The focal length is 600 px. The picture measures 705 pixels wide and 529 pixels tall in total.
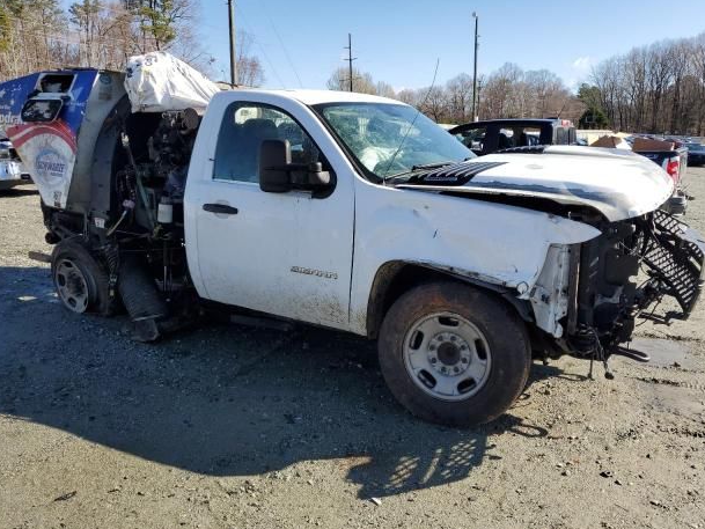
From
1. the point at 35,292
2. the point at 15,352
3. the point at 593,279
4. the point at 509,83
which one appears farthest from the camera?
the point at 509,83

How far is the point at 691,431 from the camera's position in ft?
12.1

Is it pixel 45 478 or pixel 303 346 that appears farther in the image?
pixel 303 346

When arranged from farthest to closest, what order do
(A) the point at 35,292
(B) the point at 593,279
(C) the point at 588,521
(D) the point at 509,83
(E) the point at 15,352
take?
(D) the point at 509,83
(A) the point at 35,292
(E) the point at 15,352
(B) the point at 593,279
(C) the point at 588,521

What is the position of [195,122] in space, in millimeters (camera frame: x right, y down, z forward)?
(-1305, -1180, 4988)

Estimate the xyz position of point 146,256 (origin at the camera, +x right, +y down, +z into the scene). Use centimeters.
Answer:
(-196, -8, 572)

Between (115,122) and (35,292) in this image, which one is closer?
(115,122)

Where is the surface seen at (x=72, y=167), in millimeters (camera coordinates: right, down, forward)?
(-2564, -890, 5517)

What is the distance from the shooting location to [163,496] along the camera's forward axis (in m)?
3.10

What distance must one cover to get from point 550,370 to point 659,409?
0.81 metres

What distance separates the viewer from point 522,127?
1044 cm

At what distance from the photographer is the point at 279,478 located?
3.27 m

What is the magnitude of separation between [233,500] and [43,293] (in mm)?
4551

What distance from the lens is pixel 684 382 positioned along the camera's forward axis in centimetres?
438

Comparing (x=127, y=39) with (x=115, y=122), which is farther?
(x=127, y=39)

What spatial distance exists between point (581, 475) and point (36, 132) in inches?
213

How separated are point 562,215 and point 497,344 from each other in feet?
2.69

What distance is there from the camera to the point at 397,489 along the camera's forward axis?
3153 millimetres

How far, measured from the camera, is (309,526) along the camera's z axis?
9.44ft

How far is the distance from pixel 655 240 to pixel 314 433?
2599mm

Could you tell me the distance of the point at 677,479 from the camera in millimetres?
3187

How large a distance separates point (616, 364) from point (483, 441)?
177 centimetres

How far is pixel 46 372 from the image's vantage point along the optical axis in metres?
4.62
